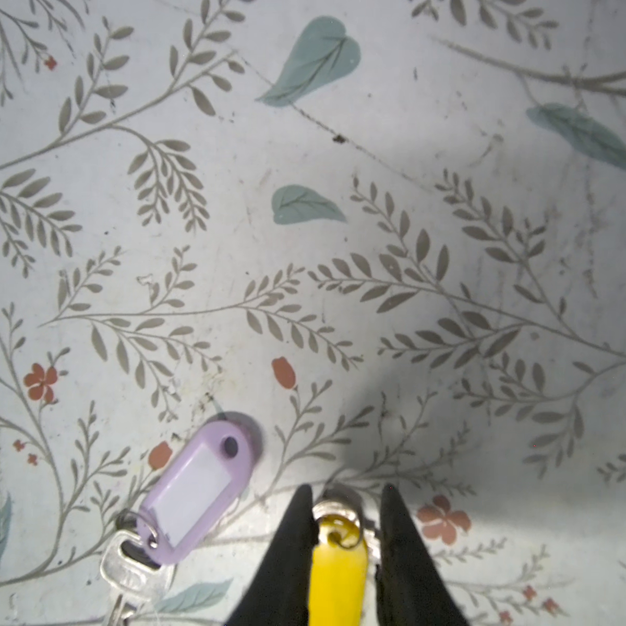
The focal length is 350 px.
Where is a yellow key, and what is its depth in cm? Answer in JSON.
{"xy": [339, 570], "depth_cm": 10.5}
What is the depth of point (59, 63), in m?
0.113
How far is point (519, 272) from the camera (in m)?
0.101
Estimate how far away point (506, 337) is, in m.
0.102
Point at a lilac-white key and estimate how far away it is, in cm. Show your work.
Position in the image: (206, 477)
Edges: (167, 468), (221, 514)
Apparent span = √((221 − 167)² + (514 − 468)²) = 71 px
True span ≈ 2.2 cm
Distance = focal length × true span ÷ apparent span = 350 × 2.2 ÷ 71 = 10.8 cm
